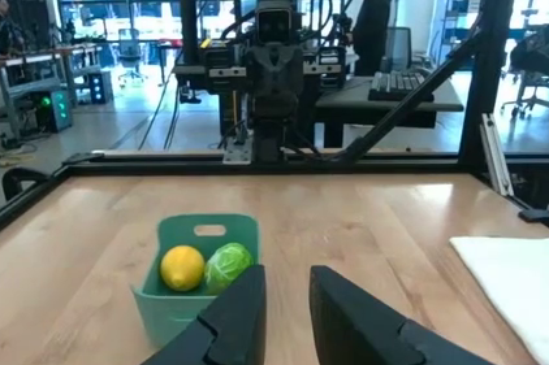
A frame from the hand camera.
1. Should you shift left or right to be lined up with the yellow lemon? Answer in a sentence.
It's left for the yellow lemon.
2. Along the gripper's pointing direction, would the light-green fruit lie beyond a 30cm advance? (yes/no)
no
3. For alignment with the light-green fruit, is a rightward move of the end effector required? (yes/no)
no
